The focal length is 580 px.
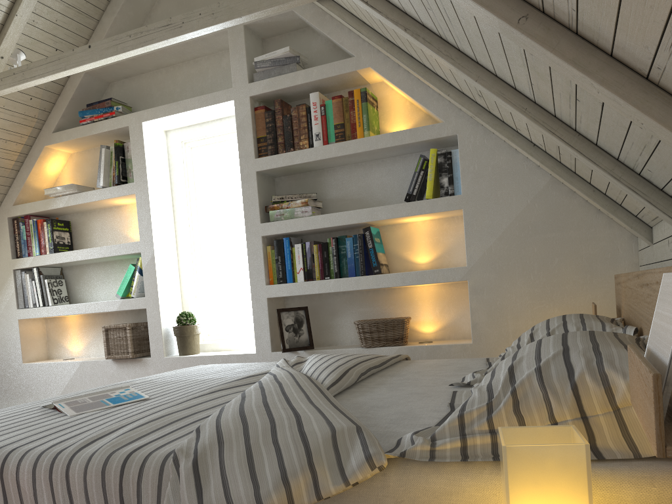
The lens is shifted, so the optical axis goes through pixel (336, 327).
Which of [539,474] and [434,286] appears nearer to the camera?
[539,474]

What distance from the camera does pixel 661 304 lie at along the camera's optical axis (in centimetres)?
70

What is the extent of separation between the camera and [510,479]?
634 millimetres

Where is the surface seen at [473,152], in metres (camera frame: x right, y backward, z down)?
(0.61, -2.56, -0.77)

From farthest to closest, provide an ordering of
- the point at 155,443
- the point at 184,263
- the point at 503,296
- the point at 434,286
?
1. the point at 184,263
2. the point at 434,286
3. the point at 503,296
4. the point at 155,443

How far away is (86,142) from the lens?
3.51 metres

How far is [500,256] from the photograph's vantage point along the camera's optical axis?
2546mm

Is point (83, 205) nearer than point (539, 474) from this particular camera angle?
No

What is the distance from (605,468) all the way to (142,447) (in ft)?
2.58

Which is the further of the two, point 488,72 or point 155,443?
point 488,72

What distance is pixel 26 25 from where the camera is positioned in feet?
9.84

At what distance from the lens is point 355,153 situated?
2767mm

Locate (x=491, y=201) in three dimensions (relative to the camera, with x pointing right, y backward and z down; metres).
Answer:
(0.69, -2.54, -0.55)

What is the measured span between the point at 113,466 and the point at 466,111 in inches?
68.1

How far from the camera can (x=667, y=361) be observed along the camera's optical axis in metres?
0.59

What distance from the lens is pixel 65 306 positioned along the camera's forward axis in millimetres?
3545

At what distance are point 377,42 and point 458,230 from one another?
3.18 ft

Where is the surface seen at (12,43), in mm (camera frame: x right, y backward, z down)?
(-1664, -2971, -1459)

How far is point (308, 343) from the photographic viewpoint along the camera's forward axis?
297 centimetres

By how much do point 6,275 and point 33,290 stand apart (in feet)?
0.79

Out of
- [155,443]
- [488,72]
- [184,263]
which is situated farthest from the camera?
[184,263]

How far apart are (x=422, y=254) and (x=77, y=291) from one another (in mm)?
2297

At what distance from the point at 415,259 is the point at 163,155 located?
5.35 ft
